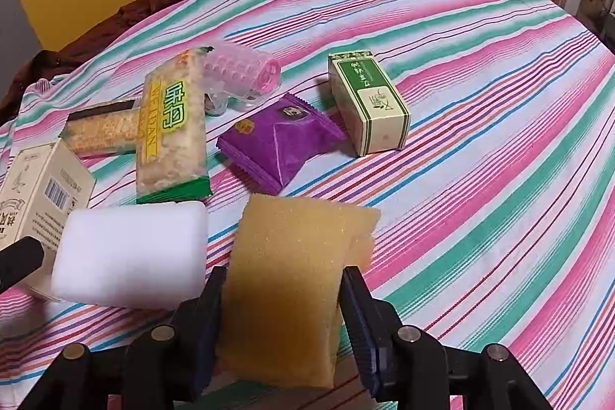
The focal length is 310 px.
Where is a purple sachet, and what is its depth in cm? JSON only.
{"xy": [270, 144], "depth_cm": 16.4}
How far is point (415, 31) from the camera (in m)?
0.247
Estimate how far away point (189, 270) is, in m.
0.141
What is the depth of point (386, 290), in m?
0.140
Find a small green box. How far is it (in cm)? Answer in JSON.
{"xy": [375, 115], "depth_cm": 16.0}
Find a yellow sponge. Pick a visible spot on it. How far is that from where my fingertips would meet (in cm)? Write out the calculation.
Where the fingertips would meet: pixel (286, 278), depth ≈ 12.9 cm
Yellow sponge: pixel (292, 248), depth ≈ 11.3 cm
Ahead = object depth − fingertip depth = 11.3 − 12.9 = -1.6 cm
Right of the fingertips ≈ 0.2 cm
Down from the fingertips ≈ -1.6 cm
Distance = √(ahead² + right² + down²) = √((-1.6)² + 0.2² + (-1.6)²) = 2.3 cm
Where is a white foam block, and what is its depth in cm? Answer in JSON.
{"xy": [130, 255], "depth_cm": 14.6}
